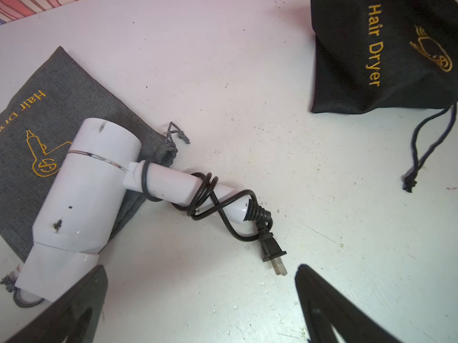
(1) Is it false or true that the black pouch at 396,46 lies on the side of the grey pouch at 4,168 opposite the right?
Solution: false
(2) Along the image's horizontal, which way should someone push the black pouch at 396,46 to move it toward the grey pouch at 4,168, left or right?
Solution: left
